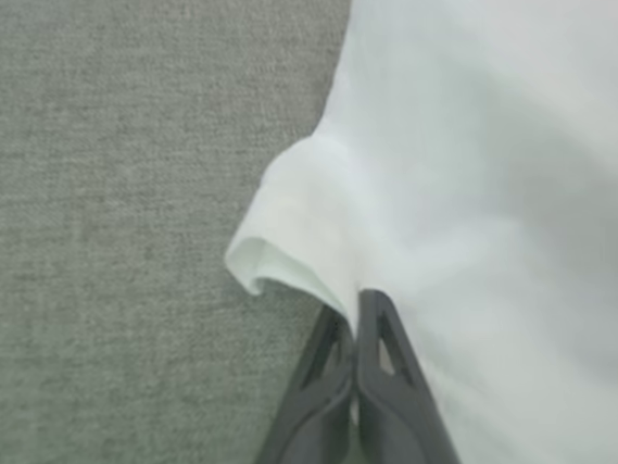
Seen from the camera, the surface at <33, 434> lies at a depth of 93 mm.
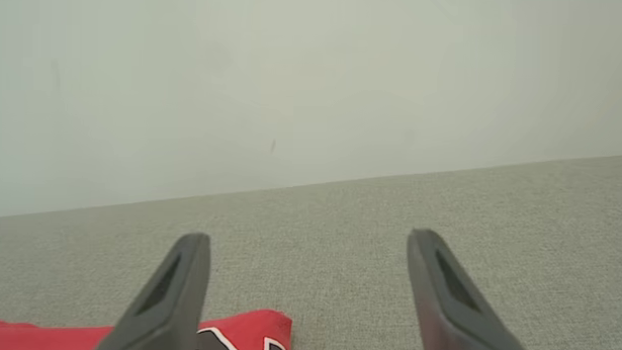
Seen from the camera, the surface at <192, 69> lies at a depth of 656 mm.
